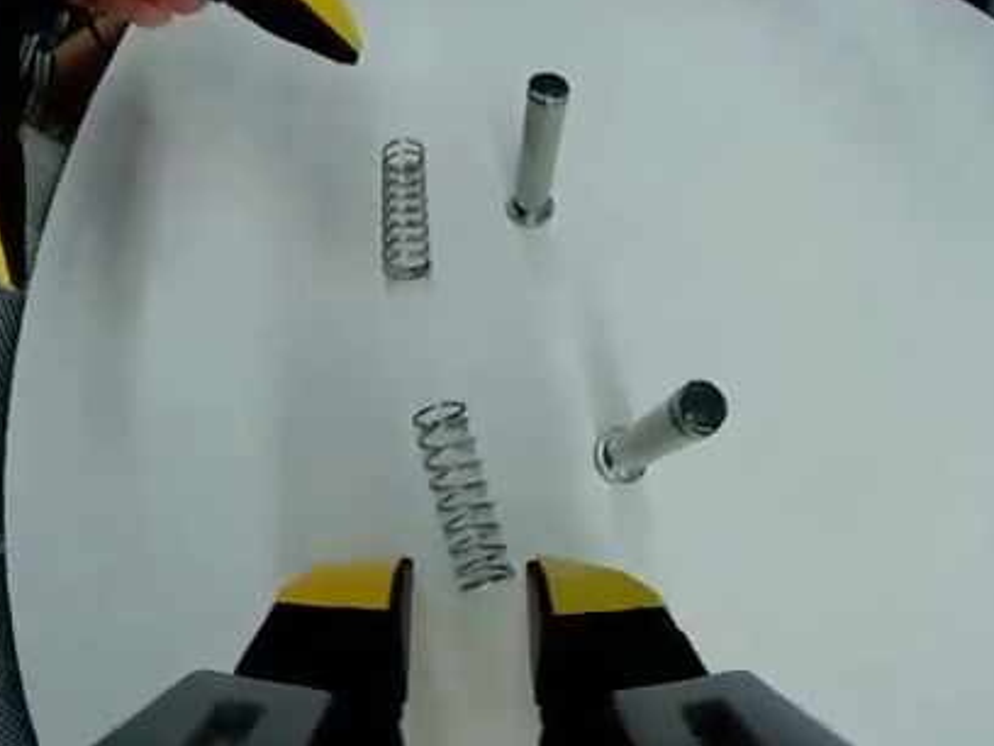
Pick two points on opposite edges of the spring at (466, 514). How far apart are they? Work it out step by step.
Real size ≈ 5.6 cm
Edges: (435, 402), (487, 585)
Size in pixels = √((487 − 435)² + (585 − 402)²) = 190 px
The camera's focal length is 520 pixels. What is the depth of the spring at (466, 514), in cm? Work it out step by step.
Distance = focal length × real size / size in pixels = 520 × 5.6 / 190 = 15.3 cm
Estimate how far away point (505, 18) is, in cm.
24.4
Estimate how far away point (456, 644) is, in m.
0.126
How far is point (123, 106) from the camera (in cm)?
22.7
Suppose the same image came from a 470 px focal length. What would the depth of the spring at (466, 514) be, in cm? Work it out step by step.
Distance = focal length × real size / size in pixels = 470 × 5.6 / 190 = 13.9 cm
